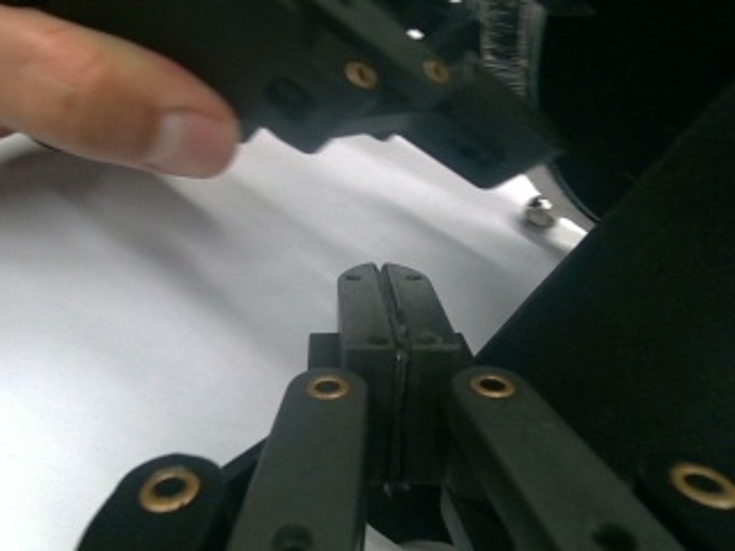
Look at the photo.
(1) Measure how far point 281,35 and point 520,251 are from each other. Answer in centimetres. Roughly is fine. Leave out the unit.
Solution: 11
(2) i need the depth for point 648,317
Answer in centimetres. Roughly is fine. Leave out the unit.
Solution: 8
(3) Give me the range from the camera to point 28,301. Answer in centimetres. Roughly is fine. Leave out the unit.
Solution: 13
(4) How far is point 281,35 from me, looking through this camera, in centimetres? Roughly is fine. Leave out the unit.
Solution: 8
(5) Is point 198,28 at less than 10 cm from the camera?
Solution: yes
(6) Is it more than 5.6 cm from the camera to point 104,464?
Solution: yes
